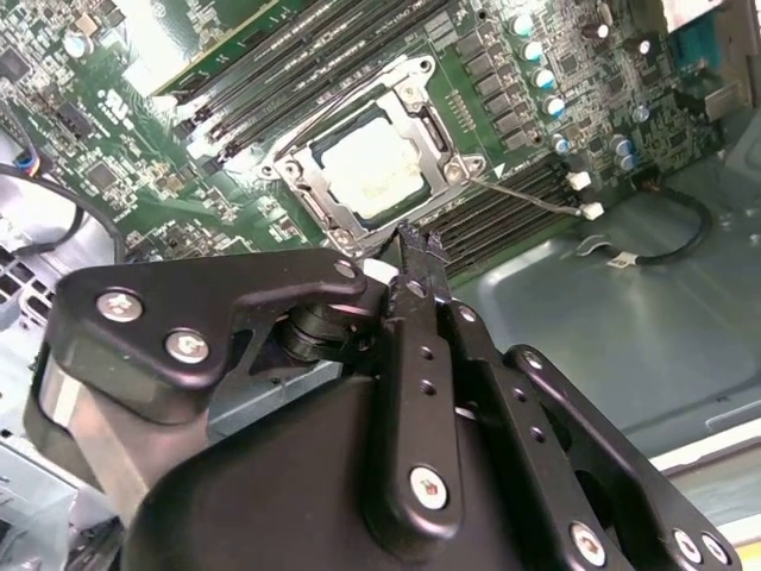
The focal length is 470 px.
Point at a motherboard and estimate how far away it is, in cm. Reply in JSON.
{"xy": [226, 125], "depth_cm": 22.8}
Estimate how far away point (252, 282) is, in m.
0.091
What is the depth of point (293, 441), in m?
0.067
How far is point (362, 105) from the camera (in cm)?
22.5
